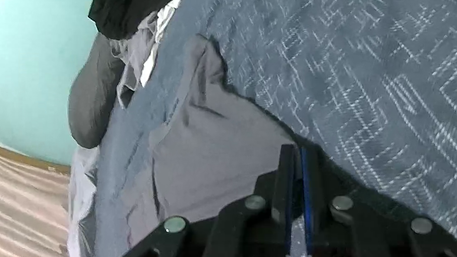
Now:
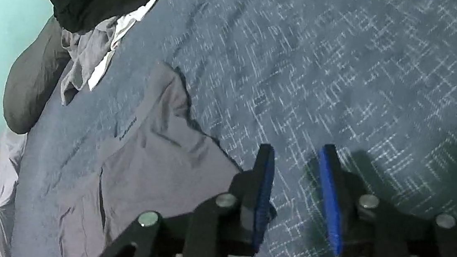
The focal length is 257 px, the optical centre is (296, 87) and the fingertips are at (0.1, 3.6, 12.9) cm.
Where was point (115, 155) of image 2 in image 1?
[163, 141]
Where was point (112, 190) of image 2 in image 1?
[163, 178]
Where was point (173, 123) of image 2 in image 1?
[209, 92]
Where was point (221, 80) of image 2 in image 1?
[251, 33]
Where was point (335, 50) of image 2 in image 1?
out of view
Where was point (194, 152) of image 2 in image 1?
[232, 119]
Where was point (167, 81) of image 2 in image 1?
[200, 51]
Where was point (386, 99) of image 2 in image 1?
out of view
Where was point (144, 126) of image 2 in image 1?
[185, 103]
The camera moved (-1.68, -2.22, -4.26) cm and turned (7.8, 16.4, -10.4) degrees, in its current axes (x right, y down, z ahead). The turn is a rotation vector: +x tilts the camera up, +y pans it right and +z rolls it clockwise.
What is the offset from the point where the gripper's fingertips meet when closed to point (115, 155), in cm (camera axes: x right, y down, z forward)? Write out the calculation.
Match in image 1: (163, 141)
Lens distortion: too large to triangulate
Estimated depth ≈ 25.1 cm
Right of the camera ≈ -22.4 cm
Down from the camera ≈ 8.4 cm
Offset = (right, down, depth) - fingertips = (-22.4, 8.4, 25.1) - (0.1, 3.6, 12.9) = (-22.5, 4.8, 12.2) cm
Would the fingertips close on that exact spot? no
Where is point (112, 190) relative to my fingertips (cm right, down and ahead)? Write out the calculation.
Match in image 1: (163, 178)
Lens distortion: too large to triangulate
Estimated depth ≈ 22.3 cm
Right of the camera ≈ -21.5 cm
Down from the camera ≈ 11.9 cm
Offset = (right, down, depth) - fingertips = (-21.5, 11.9, 22.3) - (0.1, 3.6, 12.9) = (-21.6, 8.3, 9.4) cm
Would the fingertips close on that exact spot? no
